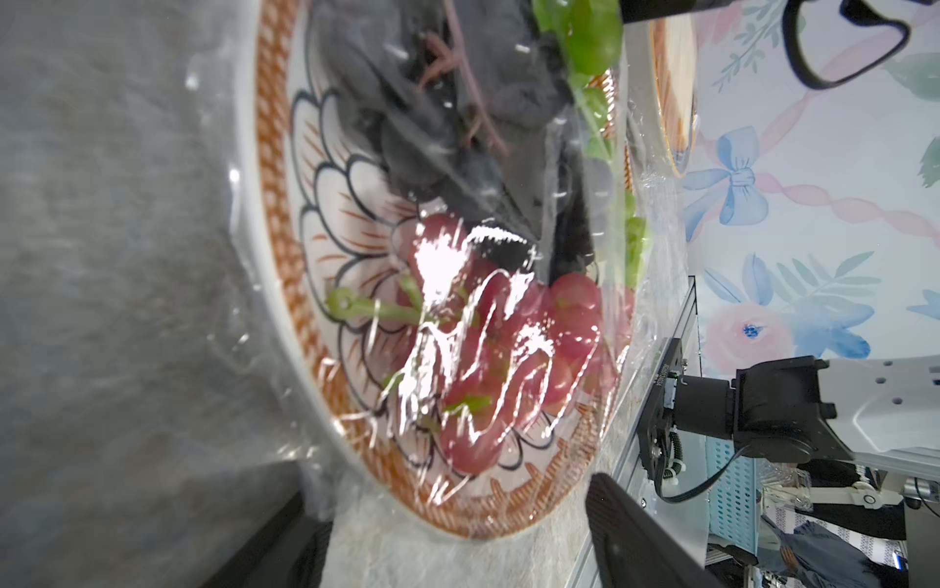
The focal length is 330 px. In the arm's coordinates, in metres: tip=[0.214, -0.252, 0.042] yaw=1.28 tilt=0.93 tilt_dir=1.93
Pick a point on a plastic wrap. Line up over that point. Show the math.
Plastic wrap: pixel (457, 326)
Where the gripper would land: (401, 454)
Gap right in the picture ≈ -0.001 m
Gap up in the picture ≈ 0.042 m
Picture right, in the arm's axes = (cos(yaw), sin(yaw)) = (cos(1.28), sin(1.28)) = (0.287, 0.958)
Picture up, in the arm's axes = (-sin(yaw), cos(yaw)) = (-0.958, 0.287)
Move = gap right * picture right + gap up * picture up = -0.001 * (0.287, 0.958) + 0.042 * (-0.958, 0.287) = (-0.041, 0.011) m
Goal = tip + move = (0.214, -0.252) + (-0.041, 0.011) = (0.173, -0.241) m
Distance to move = sqrt((-0.041)^2 + 0.011^2) = 0.042 m
Already lined up (within 0.02 m)? 0.042 >= 0.02, so no
